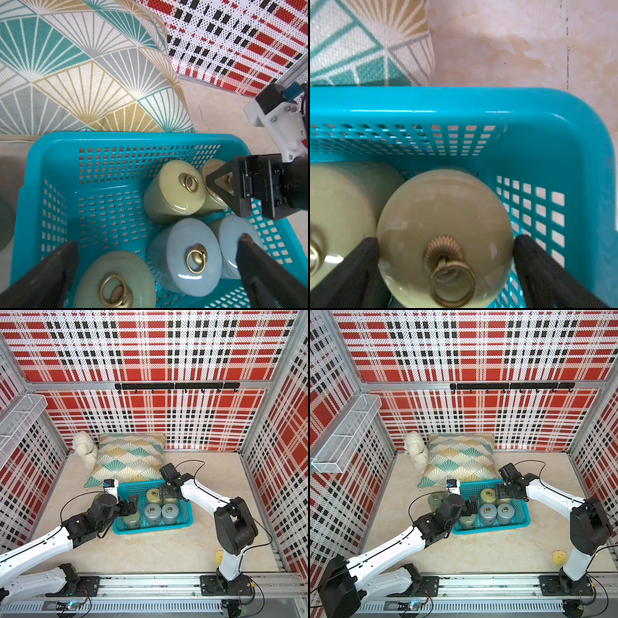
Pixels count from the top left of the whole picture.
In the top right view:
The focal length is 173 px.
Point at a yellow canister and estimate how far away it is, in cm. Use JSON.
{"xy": [443, 208], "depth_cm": 9.3}
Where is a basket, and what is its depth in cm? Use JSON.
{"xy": [409, 104], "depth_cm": 8.5}
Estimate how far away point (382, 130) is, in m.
0.11
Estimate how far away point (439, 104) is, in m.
0.09
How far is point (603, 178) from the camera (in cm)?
7.8
